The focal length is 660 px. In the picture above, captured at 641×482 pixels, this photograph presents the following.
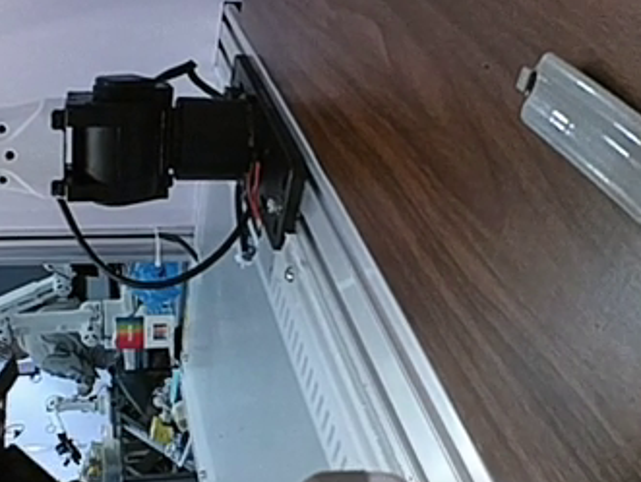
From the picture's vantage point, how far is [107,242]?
0.746 metres

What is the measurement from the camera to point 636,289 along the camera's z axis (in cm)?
16.1

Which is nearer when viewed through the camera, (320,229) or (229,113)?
(320,229)

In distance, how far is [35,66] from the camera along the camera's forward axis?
1.993 feet

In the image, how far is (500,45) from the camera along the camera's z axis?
0.710ft

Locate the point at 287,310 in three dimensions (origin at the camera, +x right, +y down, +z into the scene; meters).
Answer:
(-0.022, 0.046, 0.435)

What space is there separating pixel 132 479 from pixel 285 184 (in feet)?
11.027

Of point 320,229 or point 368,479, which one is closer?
point 368,479

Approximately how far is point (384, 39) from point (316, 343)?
180mm

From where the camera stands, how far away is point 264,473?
506mm

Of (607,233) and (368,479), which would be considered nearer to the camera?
(368,479)

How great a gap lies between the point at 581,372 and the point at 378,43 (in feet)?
0.630

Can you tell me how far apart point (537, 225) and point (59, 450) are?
12.496ft

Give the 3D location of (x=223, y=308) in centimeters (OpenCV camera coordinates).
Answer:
(-9.4, 6.6, 63.1)

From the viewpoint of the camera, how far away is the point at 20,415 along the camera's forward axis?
352.5cm

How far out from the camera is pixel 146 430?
3440mm

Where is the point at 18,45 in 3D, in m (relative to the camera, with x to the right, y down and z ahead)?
(-0.300, -0.196, 0.587)

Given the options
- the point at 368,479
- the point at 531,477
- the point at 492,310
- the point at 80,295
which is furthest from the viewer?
the point at 80,295

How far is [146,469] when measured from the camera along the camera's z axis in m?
3.504

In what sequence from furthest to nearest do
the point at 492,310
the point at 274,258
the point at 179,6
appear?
the point at 179,6, the point at 274,258, the point at 492,310

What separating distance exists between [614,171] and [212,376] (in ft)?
1.985

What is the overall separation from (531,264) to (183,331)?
2.471ft

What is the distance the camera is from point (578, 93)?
6.74 inches
